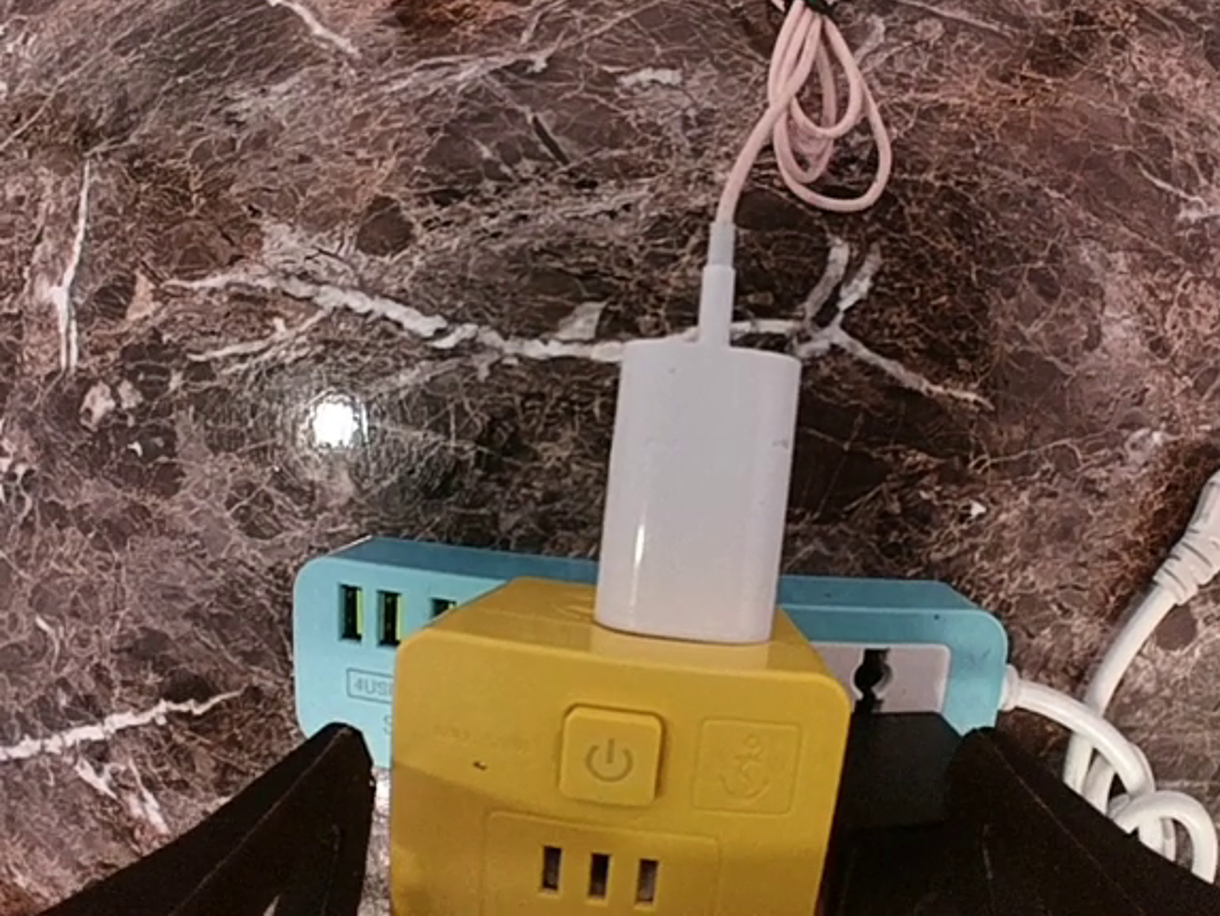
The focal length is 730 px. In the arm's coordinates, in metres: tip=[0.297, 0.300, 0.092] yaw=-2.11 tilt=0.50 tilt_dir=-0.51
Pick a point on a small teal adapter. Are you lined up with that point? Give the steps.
Small teal adapter: pixel (904, 640)
Spot straight below the gripper: (662, 778)
Offset right in the image: about 0.048 m
Offset up in the image: about 0.008 m
Image right, in the arm's axes = (cos(yaw), sin(yaw)) = (cos(-2.11), sin(-2.11)) = (-0.513, -0.858)
Image up, in the arm's axes = (-sin(yaw), cos(yaw)) = (0.858, -0.513)
Move = offset right * image right + offset up * image up = 0.048 * (-0.513, -0.858) + 0.008 * (0.858, -0.513) = (-0.018, -0.045) m
Goal = tip + move = (0.297, 0.300) + (-0.018, -0.045) = (0.279, 0.255) m
Length of the move = sqrt((-0.018)^2 + (-0.045)^2) = 0.048 m
Lined up (within 0.02 m)? 0.048 >= 0.02, so no
